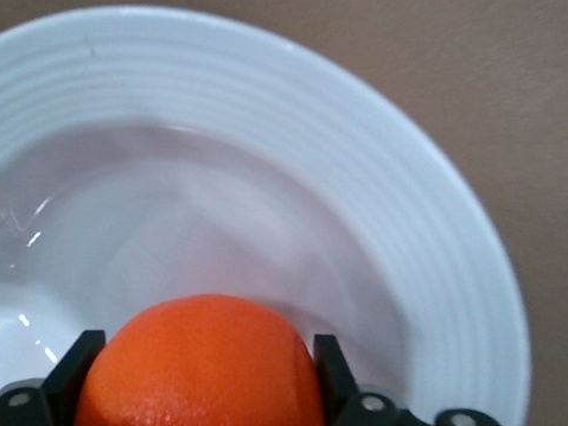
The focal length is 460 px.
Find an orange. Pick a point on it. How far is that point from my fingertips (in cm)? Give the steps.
Where the fingertips would meet: pixel (209, 367), depth ≈ 16.4 cm
Orange: pixel (204, 385), depth ≈ 12.6 cm
Forward = object depth - fingertip depth = 12.6 - 16.4 = -3.8 cm
Right of the fingertips ≈ 0.1 cm
Down from the fingertips ≈ -1.0 cm
Straight-line distance = √(forward² + right² + down²) = √((-3.8)² + 0.1² + (-1.0)²) = 3.9 cm
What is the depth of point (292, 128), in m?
0.132
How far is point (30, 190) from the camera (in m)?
0.166
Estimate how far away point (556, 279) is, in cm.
13.7
